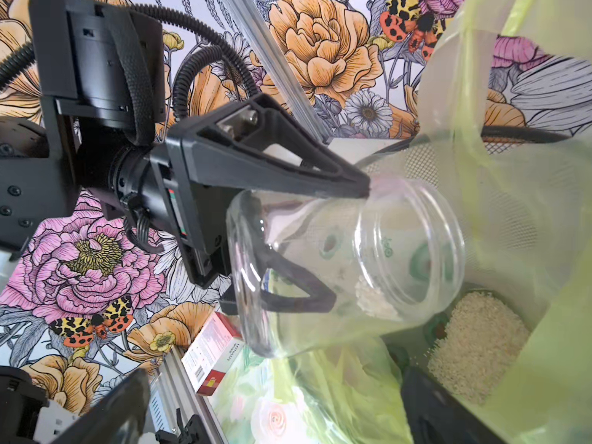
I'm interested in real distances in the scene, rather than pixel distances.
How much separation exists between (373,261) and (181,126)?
10.3 centimetres

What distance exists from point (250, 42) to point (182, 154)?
0.612m

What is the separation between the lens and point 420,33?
0.431 meters

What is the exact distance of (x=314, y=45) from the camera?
56.4 cm

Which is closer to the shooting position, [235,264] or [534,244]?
[235,264]

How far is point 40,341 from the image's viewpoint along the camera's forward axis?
1.554ft

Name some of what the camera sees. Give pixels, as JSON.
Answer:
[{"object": "open jar", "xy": [343, 266]}]

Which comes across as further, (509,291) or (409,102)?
(409,102)

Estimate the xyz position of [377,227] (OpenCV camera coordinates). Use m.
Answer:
(0.037, 0.003, 0.122)

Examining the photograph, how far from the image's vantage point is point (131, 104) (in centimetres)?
16.6

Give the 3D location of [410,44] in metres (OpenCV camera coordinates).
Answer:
(0.187, -0.273, 0.452)

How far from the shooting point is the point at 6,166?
135mm

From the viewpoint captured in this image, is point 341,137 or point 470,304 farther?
point 341,137

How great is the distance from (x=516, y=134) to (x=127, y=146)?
0.884 feet

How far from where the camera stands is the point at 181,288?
0.641 metres

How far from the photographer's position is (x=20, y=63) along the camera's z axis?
0.140m

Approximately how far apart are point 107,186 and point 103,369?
629 mm

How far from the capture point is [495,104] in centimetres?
45.2
